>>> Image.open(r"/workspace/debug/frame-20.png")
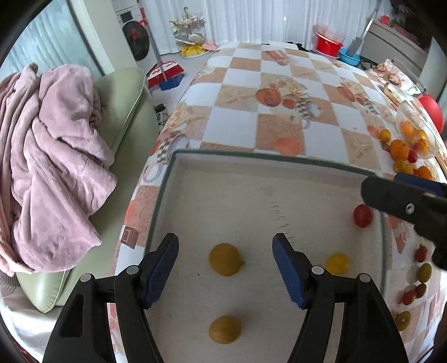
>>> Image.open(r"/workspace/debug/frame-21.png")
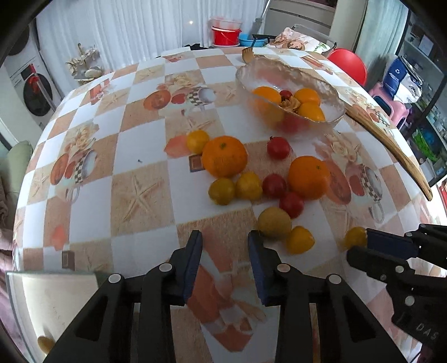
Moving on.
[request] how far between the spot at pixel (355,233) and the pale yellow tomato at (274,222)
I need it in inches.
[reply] 2.7
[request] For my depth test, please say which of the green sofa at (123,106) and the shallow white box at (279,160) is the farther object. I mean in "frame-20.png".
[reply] green sofa
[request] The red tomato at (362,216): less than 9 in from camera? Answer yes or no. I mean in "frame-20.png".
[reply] yes
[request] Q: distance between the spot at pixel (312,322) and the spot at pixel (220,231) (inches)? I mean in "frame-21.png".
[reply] 4.4
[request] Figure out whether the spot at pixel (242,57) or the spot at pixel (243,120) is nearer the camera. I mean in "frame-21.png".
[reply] spot at pixel (243,120)
